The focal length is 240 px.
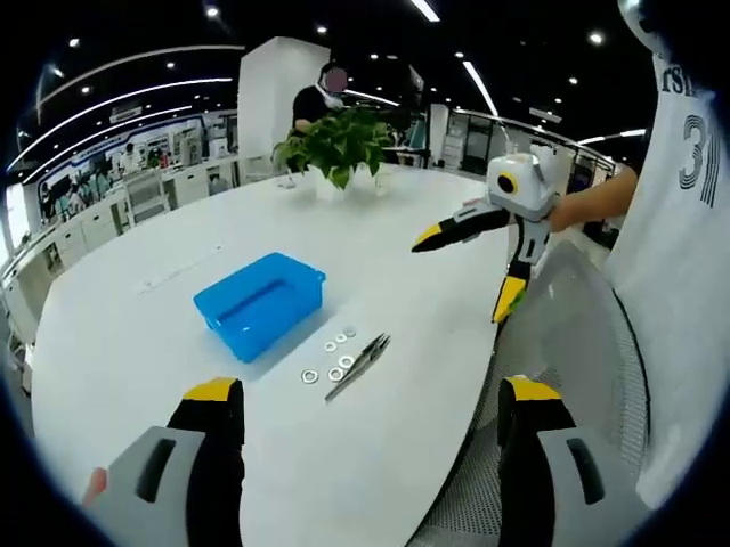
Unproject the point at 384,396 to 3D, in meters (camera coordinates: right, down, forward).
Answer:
(0.019, 0.134, 0.241)

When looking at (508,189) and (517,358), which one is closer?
(508,189)

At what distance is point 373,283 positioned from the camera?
42.1 cm

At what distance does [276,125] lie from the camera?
2561mm

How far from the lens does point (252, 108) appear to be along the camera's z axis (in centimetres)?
248.1

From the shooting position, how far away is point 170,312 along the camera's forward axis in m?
0.305

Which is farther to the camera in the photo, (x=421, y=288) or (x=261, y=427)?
(x=421, y=288)

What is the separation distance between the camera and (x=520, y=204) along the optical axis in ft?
0.709

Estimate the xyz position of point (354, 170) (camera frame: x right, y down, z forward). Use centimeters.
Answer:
(-4.5, -34.0, 72.9)

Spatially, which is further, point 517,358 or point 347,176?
point 347,176

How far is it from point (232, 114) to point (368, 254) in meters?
5.259

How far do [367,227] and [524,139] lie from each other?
238.15 inches

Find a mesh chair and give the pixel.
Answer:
(572, 332)

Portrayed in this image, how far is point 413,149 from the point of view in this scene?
1.740 m

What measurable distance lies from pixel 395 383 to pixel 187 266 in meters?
0.487

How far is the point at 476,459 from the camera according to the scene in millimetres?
175

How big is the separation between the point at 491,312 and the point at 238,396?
0.385 metres

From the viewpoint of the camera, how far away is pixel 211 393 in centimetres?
7.6
